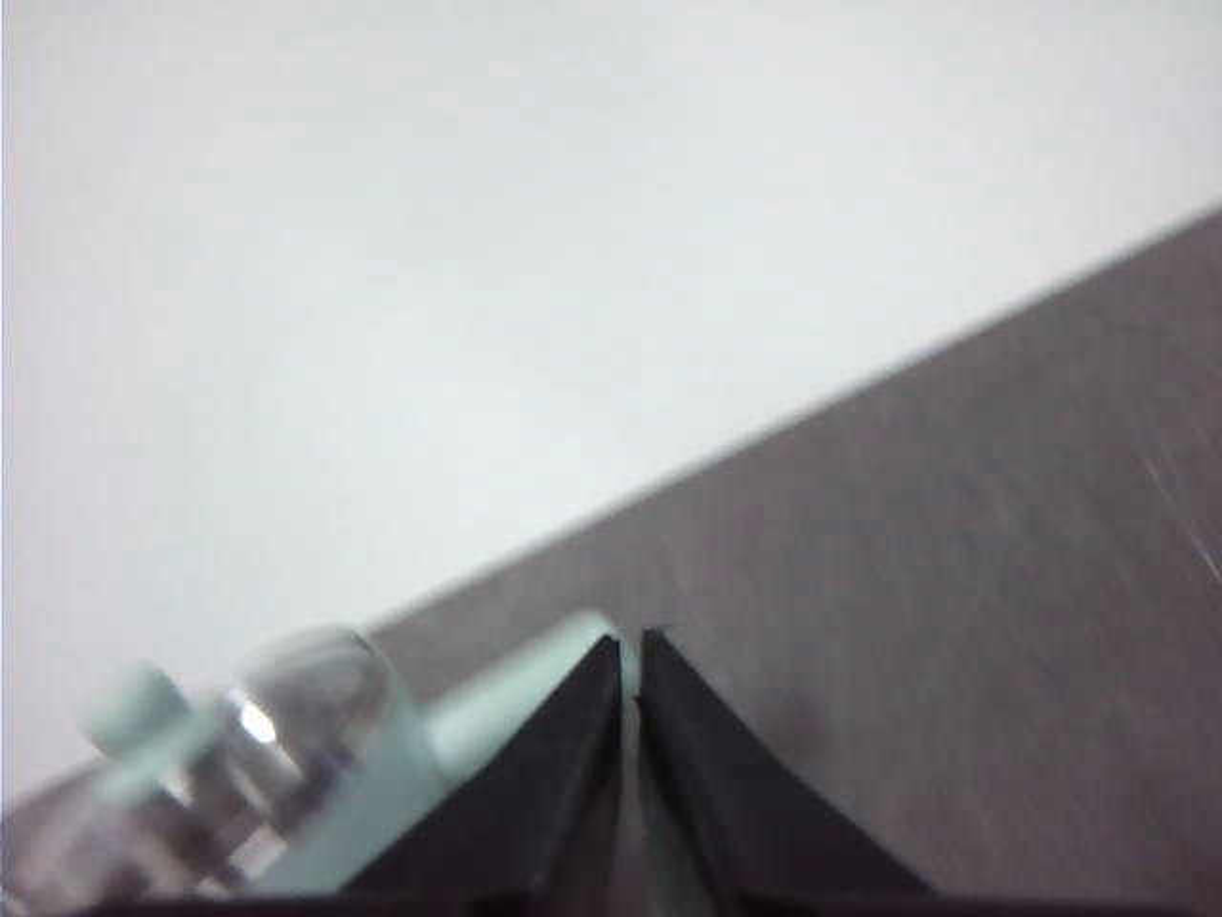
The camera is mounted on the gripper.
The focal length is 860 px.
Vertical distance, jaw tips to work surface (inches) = 7.7
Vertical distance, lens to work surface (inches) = 10.1
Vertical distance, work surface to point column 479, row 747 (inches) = 4.2
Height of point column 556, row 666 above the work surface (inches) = 4.7
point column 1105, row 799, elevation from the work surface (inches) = 0.0
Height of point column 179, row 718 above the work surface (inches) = 6.6
